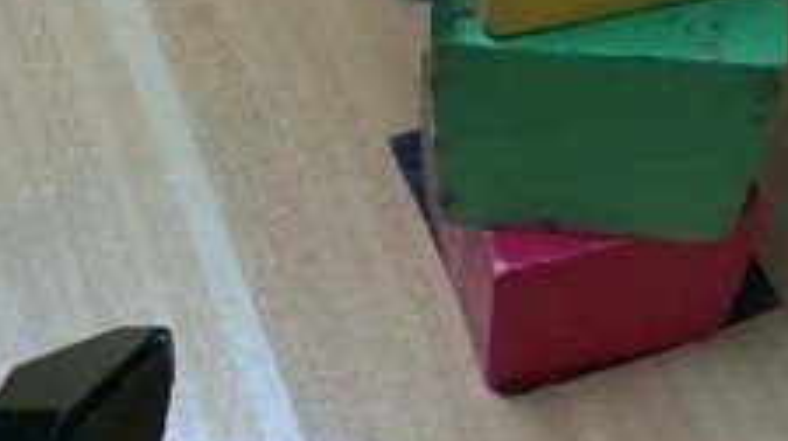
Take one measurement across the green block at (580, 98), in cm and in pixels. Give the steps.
Actual span: about 4.1 cm
Opposite edges: (429, 77), (769, 126)
Apparent span = sqrt((769 - 429)^2 + (126 - 77)^2) = 344 px
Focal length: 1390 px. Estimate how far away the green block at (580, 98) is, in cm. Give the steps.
Depth = focal length * actual span / apparent span = 1390 * 4.1 / 344 = 16.6 cm
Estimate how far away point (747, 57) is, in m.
0.15
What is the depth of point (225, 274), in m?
0.23
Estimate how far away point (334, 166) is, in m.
0.24
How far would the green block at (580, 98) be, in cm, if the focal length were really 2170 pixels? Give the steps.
Depth = focal length * actual span / apparent span = 2170 * 4.1 / 344 = 25.9 cm
